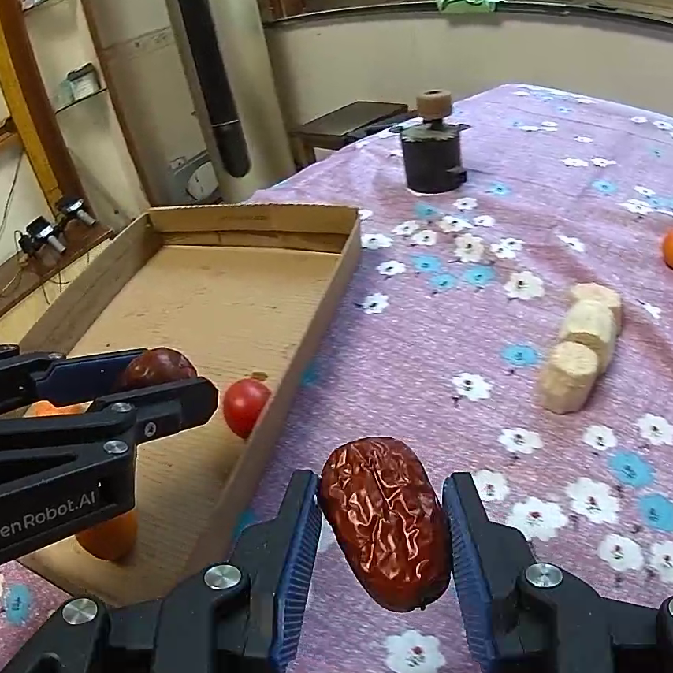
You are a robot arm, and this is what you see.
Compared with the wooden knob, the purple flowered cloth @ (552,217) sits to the right in the photo.
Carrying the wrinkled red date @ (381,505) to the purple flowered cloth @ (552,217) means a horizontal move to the right in the frame.
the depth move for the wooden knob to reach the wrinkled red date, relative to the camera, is closer
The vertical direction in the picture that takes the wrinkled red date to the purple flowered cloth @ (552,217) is up.
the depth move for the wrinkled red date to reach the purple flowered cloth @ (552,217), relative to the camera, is farther
